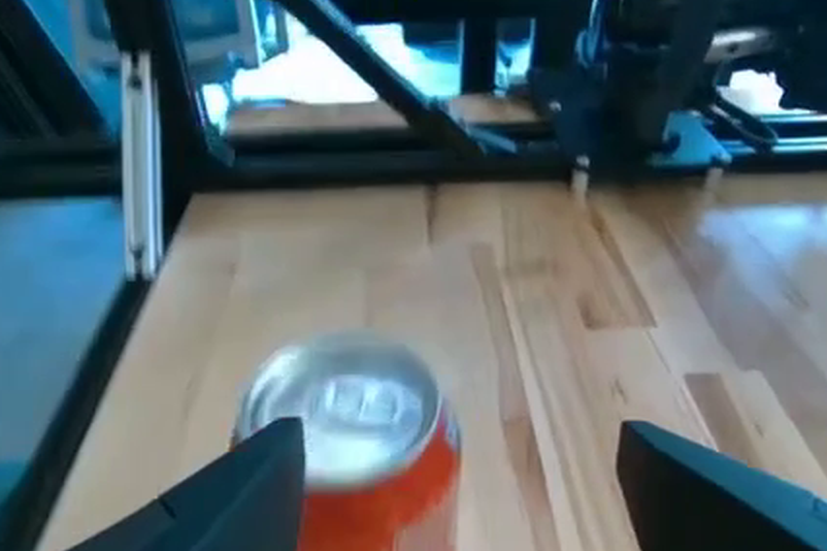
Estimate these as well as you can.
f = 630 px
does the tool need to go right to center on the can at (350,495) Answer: no
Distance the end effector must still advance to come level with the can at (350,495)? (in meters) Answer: 0.034 metres
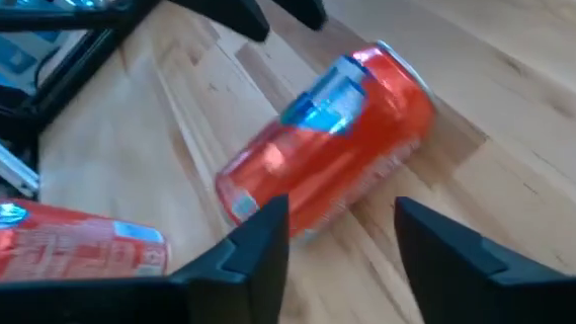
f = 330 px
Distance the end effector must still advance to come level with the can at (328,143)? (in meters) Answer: 0.052 metres
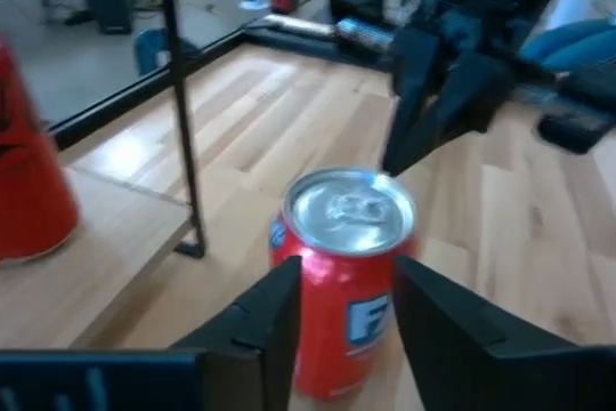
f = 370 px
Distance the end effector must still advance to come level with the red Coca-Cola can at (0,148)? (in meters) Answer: 0.071 metres
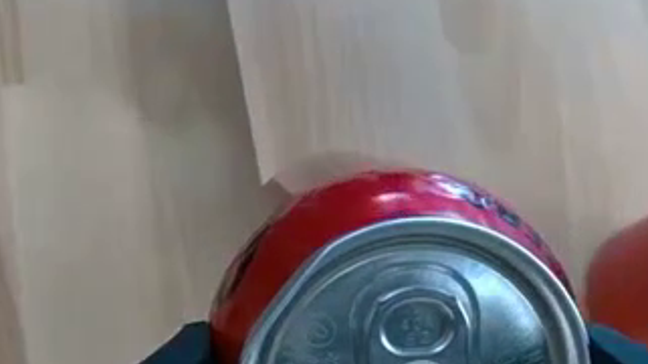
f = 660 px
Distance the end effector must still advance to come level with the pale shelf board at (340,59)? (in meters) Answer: 0.199 metres
